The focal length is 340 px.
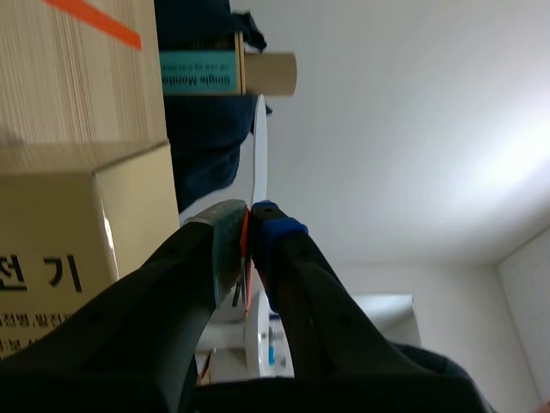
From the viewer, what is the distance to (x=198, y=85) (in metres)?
0.566

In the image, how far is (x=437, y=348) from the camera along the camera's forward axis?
97.67 inches

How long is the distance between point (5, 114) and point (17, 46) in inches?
2.07

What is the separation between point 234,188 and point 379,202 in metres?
0.798

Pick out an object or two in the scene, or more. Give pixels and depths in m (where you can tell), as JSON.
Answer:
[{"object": "paddle", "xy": [259, 150]}, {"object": "cardboard box", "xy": [77, 199], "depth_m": 0.151}]

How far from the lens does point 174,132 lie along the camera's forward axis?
56.5 centimetres

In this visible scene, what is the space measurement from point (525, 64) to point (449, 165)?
0.542m

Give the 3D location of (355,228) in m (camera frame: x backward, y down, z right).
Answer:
(-2.138, 0.151, 0.475)

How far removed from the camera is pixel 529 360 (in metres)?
2.362

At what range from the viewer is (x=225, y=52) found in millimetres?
574

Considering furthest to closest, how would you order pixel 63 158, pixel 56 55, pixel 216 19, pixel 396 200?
pixel 396 200 → pixel 216 19 → pixel 56 55 → pixel 63 158

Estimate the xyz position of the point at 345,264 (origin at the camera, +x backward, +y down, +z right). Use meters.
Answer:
(-2.656, 0.472, 0.517)

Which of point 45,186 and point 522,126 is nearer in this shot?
point 45,186

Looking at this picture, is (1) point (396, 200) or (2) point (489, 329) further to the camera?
(2) point (489, 329)

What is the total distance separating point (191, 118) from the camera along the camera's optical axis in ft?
1.837

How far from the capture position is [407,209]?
6.307 ft

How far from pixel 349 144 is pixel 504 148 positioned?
2.247 ft

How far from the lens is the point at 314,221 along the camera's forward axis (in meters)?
2.061
